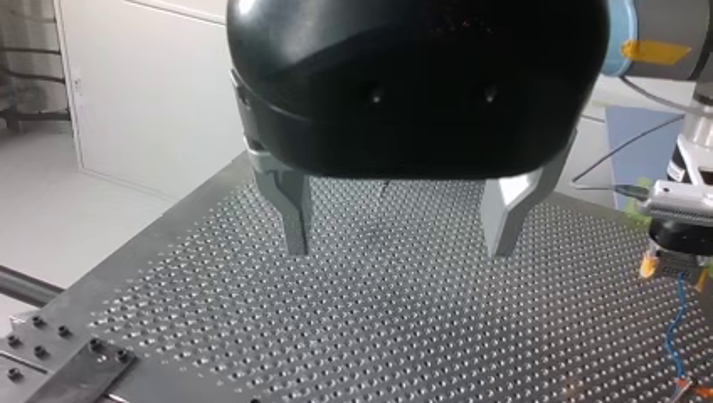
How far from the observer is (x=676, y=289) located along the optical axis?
2.570ft

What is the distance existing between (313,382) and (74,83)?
171.6 cm

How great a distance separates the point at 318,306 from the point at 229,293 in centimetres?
10.7

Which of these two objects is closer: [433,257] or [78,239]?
[433,257]

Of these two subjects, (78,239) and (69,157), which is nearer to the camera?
(78,239)

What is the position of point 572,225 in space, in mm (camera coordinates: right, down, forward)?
(367, 15, 895)

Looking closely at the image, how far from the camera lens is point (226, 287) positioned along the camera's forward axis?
0.614m

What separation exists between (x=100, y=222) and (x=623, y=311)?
168.9 centimetres

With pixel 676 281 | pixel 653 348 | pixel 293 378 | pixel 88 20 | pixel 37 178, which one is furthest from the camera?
pixel 37 178

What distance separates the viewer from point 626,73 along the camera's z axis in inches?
18.98

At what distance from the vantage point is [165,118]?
176.0 cm

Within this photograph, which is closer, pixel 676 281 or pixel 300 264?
pixel 300 264

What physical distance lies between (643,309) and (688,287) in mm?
128

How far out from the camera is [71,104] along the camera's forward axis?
1.849 metres

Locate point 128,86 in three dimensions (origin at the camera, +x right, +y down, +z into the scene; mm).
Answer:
(-790, -444, 1736)

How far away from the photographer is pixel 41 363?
484mm

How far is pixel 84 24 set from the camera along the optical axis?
5.444ft

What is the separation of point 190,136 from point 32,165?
0.754 metres

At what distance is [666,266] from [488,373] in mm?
232

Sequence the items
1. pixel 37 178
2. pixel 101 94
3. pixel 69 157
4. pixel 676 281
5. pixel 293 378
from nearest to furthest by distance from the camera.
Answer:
pixel 293 378 → pixel 676 281 → pixel 101 94 → pixel 37 178 → pixel 69 157

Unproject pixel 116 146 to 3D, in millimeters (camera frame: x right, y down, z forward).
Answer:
(-903, -260, 1887)

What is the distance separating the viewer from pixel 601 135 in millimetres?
1478

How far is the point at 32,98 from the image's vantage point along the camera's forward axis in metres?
2.065
